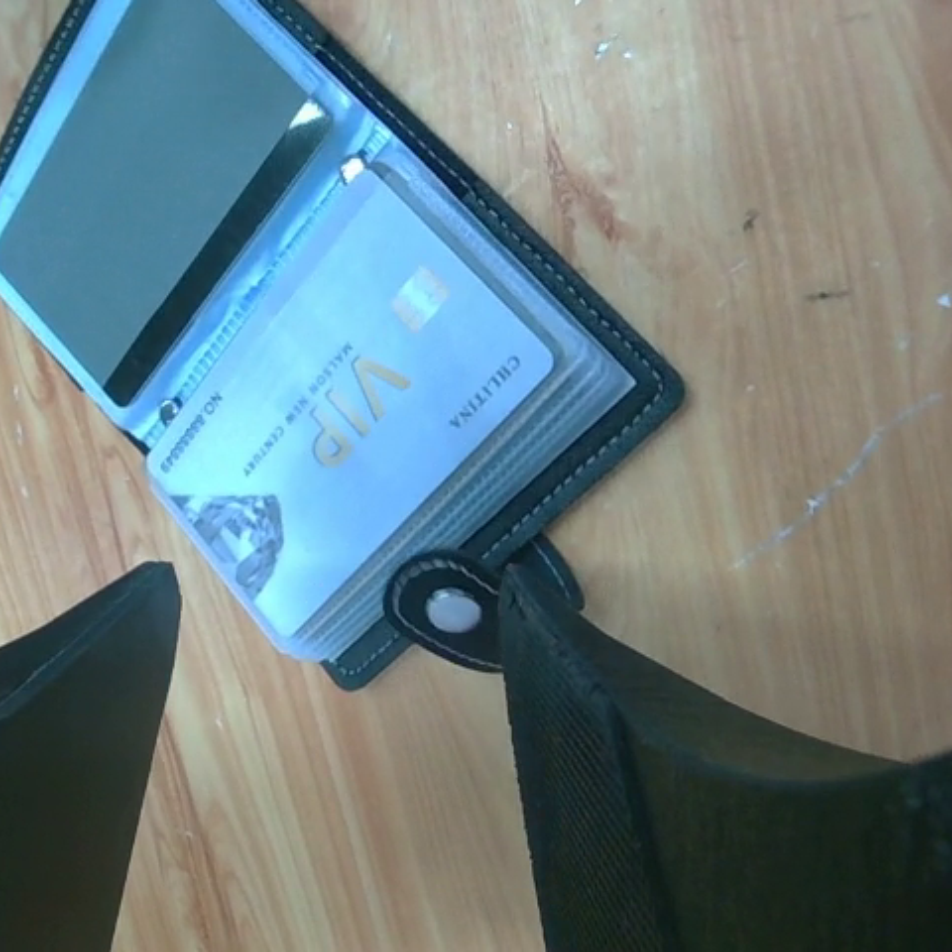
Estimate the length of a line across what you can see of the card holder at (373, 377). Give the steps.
Physical size ≈ 16.0 cm
Edges: (34, 72), (526, 558)
Size in the image = √((526 − 34)² + (558 − 72)²) = 692 px
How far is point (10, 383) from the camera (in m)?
0.232
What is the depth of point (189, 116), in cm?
18.1
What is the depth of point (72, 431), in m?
0.226
